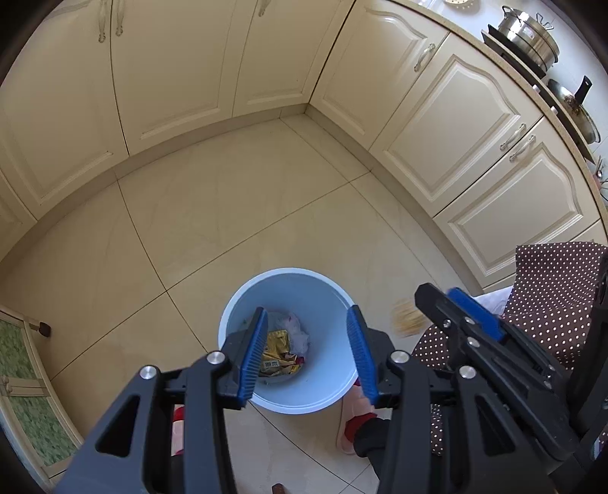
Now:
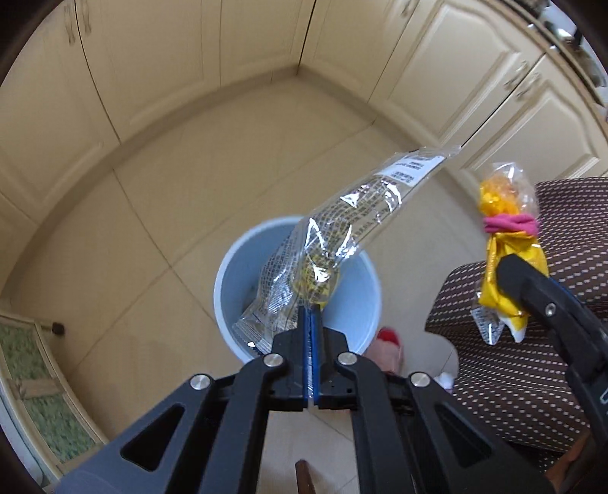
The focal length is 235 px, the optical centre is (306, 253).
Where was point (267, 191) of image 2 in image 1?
[265, 229]
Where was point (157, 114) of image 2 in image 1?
[169, 134]
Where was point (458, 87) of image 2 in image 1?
[456, 145]
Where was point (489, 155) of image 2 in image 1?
[478, 211]
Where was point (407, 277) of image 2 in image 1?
[388, 322]
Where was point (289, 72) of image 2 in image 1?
[298, 109]
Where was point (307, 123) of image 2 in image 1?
[309, 165]
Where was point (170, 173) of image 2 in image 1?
[174, 197]
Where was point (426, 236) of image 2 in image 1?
[409, 284]
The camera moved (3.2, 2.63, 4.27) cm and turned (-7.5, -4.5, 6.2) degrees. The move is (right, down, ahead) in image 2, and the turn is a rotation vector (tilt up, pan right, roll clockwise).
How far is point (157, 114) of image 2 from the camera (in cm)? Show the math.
Match in image 1: (169, 134)
Lens distortion: too large to triangulate
Depth ≈ 56.9 cm
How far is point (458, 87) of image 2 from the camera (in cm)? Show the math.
Match in image 1: (456, 145)
Lens distortion: too large to triangulate
Depth ≈ 49.8 cm
